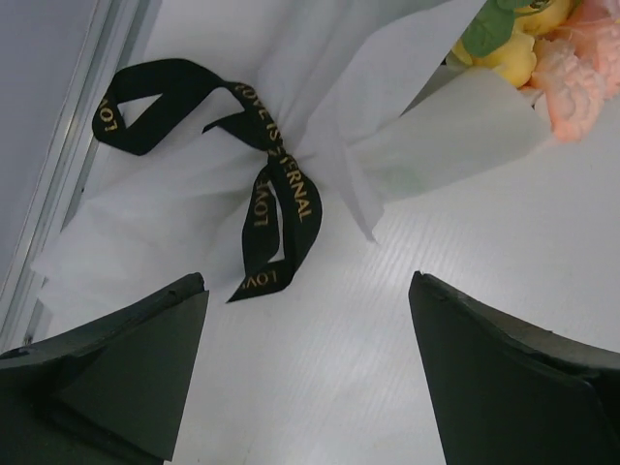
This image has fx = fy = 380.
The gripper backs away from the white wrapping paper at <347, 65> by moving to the left.
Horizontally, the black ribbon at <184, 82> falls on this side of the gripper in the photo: left
